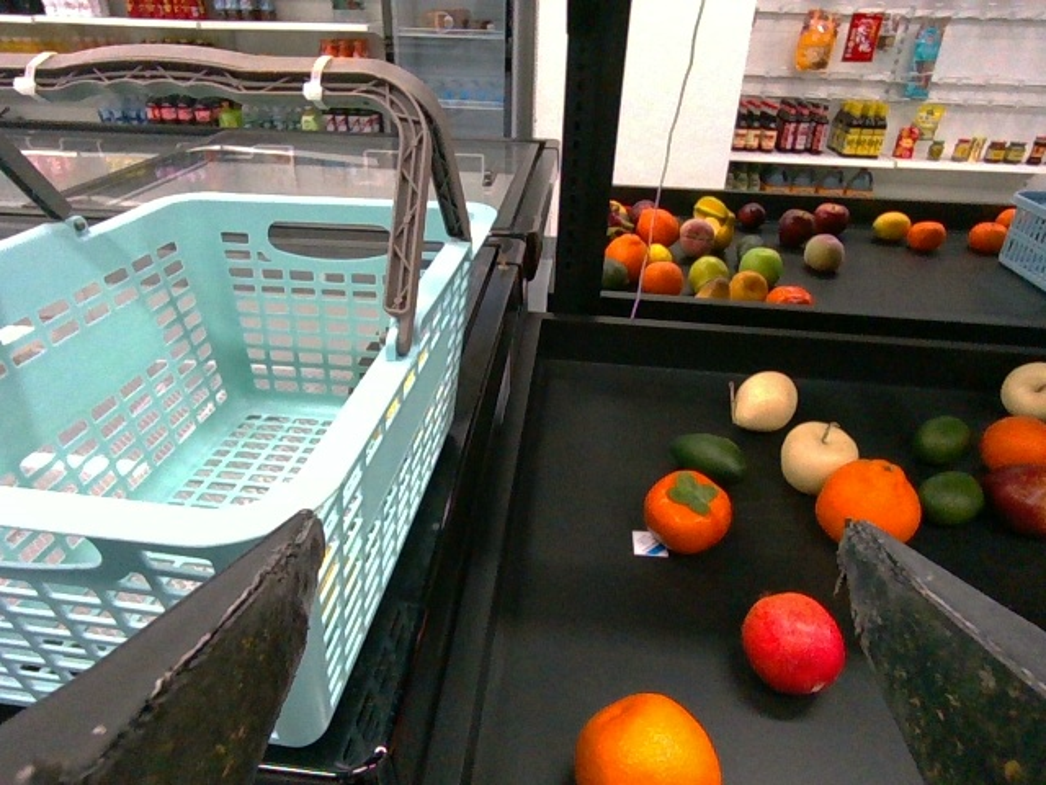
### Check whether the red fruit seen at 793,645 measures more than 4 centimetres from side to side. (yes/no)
Yes

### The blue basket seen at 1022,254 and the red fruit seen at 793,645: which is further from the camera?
The blue basket is deeper.

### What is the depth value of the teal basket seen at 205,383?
Roughly 55.0 centimetres.

